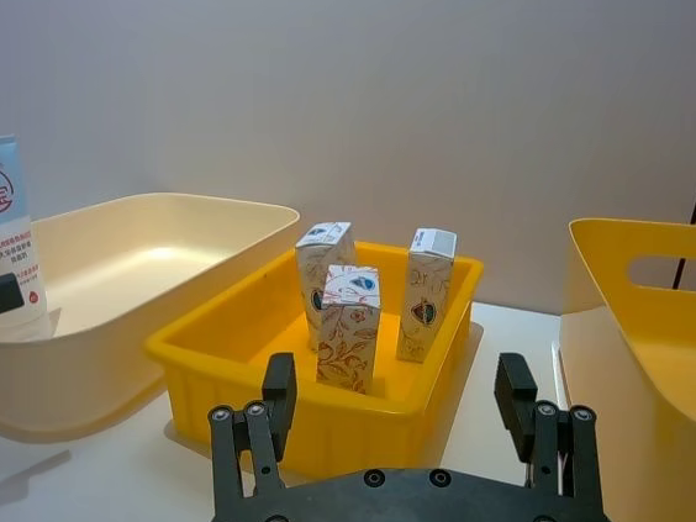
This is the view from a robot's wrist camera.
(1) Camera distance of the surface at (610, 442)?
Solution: about 24.0 cm
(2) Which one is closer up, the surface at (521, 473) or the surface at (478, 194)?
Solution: the surface at (521, 473)
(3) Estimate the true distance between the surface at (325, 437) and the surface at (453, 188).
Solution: about 31.2 cm
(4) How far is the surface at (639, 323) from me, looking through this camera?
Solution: about 42.6 cm
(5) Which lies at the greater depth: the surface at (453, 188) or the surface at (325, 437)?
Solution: the surface at (453, 188)
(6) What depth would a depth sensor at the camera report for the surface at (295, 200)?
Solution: about 57.7 cm
